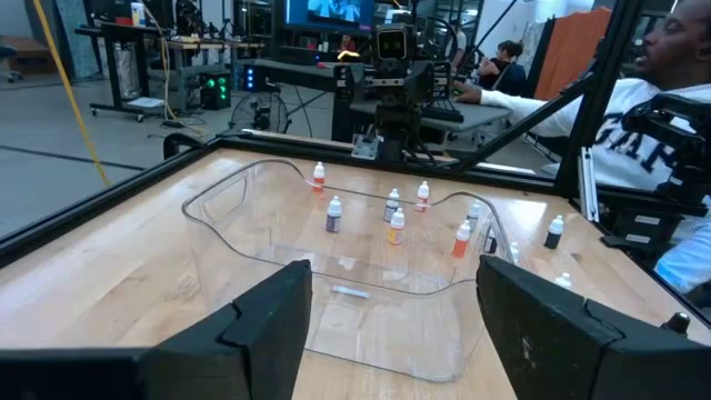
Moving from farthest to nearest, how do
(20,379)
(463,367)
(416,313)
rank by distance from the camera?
(416,313) → (463,367) → (20,379)

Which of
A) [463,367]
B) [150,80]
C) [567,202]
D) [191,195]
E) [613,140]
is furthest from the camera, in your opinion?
[150,80]

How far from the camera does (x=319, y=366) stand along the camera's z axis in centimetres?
28.8

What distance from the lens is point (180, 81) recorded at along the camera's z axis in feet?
11.767

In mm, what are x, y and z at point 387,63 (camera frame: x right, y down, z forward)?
(44, -218, 557)

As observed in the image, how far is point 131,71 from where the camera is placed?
3576 mm

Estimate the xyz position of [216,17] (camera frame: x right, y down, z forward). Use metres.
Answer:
(-1.594, -2.090, 3.990)

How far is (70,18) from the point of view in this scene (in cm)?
412.8

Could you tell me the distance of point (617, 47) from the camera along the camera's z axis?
23.94 inches

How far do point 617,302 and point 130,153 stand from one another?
10.950 feet

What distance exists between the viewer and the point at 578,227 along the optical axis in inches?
23.52

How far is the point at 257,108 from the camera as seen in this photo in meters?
3.448

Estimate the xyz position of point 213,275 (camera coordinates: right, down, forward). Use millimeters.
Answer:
(-152, 74, 376)

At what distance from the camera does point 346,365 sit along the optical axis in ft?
0.954

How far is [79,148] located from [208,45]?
1.537 meters

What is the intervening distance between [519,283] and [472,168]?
73.6 cm

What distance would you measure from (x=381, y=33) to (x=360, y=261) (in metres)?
0.353

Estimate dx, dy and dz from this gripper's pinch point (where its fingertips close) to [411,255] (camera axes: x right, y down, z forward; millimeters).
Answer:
(58, 46, 351)

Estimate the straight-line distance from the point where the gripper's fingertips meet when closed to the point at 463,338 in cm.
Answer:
25.7

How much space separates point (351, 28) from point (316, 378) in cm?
120.9

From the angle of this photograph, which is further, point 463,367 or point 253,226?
point 253,226

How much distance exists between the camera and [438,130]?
1002 mm

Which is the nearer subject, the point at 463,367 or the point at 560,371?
the point at 560,371

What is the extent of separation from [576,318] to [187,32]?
4377 mm

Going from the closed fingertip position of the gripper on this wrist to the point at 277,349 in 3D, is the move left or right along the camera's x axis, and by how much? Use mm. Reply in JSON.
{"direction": "left", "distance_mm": 27}

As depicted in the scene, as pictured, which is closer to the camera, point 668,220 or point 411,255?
point 411,255

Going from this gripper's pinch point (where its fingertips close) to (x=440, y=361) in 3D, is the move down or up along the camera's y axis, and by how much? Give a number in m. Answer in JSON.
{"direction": "down", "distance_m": 0.114}
